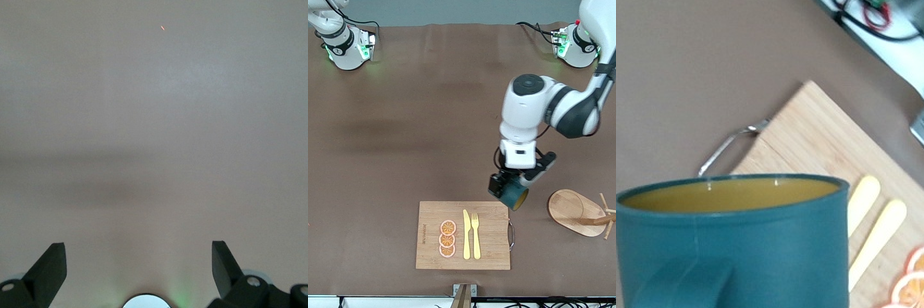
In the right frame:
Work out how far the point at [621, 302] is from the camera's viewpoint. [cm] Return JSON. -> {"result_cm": 34.0}
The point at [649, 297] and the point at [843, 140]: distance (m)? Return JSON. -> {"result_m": 0.344}
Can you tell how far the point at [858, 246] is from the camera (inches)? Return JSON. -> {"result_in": 15.6}
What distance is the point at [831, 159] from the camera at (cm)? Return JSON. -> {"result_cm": 41.4}
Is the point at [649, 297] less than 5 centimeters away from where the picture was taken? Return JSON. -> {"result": false}
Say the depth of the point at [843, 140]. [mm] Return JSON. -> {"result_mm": 424}
